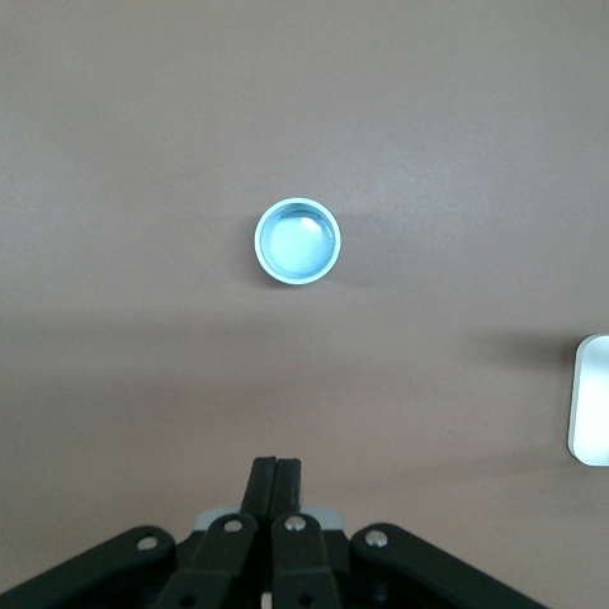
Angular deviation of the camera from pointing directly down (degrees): 7
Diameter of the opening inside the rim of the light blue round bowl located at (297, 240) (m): 0.08
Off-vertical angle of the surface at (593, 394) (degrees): 89
